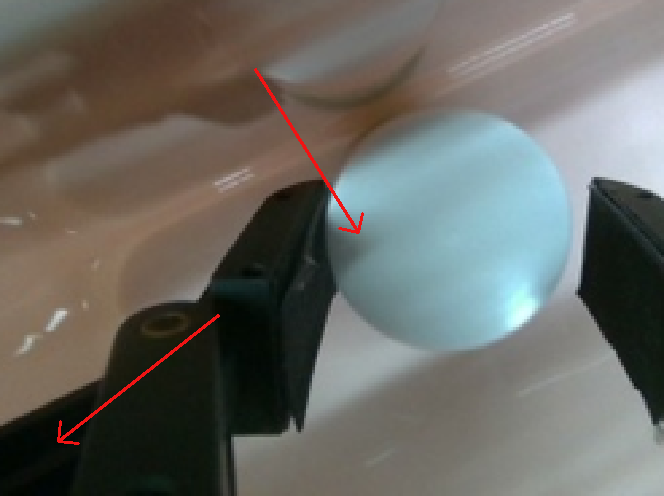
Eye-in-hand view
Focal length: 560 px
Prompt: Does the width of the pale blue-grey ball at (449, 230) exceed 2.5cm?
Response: Yes.

